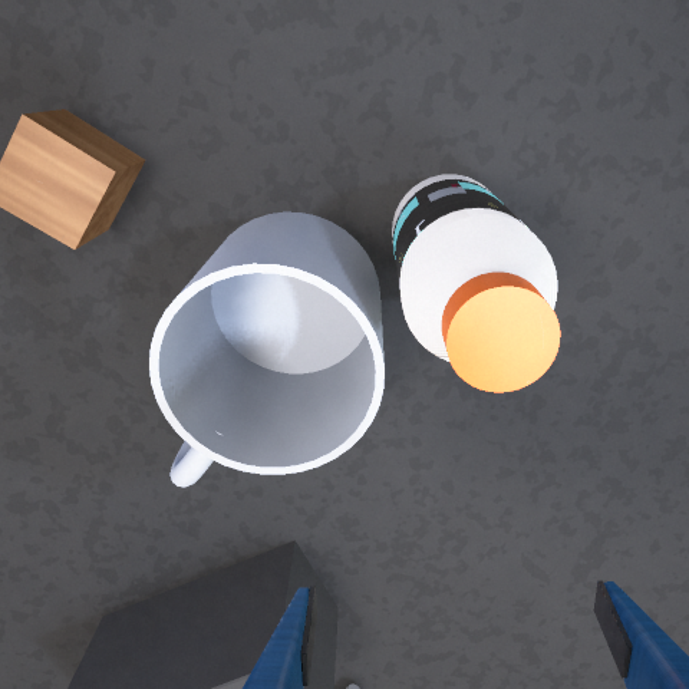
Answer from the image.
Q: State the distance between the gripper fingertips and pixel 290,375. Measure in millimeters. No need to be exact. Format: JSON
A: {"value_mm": 166}
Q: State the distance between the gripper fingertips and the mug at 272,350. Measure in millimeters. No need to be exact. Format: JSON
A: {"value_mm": 170}
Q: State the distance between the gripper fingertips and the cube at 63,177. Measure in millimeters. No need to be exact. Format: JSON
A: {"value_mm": 200}
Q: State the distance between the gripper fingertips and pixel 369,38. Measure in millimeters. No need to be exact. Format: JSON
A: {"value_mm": 209}
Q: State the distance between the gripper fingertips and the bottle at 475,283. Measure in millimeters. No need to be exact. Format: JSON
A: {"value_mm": 80}
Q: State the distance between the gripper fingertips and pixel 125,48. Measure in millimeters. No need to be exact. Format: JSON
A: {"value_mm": 235}
